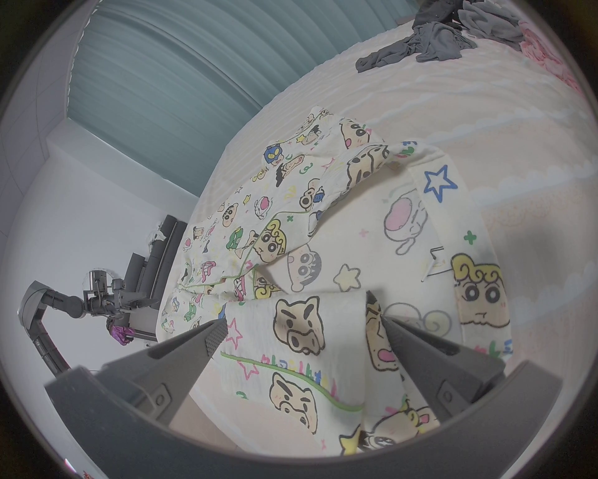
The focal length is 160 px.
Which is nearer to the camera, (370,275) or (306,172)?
(370,275)

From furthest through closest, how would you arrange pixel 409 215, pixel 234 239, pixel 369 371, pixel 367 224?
pixel 234 239 > pixel 367 224 > pixel 409 215 > pixel 369 371

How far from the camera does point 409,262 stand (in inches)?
3.75

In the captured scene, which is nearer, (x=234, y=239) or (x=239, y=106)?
(x=234, y=239)

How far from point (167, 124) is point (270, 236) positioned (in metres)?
2.032

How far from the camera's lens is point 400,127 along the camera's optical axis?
13.8 cm

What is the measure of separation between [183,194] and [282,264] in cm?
254.9

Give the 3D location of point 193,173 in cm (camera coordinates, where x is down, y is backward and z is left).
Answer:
(-86.4, -179.4, 138.0)

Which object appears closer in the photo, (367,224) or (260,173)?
(367,224)

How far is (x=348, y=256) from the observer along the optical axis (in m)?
0.129

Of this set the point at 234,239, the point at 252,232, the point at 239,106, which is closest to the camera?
the point at 252,232

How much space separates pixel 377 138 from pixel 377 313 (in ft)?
0.523

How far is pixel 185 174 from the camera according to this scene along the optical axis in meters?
1.793

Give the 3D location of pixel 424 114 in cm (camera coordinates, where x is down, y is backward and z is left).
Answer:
(-13.9, -12.1, -14.0)

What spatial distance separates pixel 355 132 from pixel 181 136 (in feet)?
6.651

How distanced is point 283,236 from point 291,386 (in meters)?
0.134

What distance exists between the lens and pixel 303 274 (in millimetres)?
151

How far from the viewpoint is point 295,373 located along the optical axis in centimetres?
9.3

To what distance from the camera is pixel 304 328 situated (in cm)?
10.1

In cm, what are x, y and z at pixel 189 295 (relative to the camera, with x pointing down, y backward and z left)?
(10.2, -24.9, 19.8)

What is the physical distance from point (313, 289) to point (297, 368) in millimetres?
65

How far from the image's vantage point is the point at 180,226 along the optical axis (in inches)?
74.34

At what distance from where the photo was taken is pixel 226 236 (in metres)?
0.310
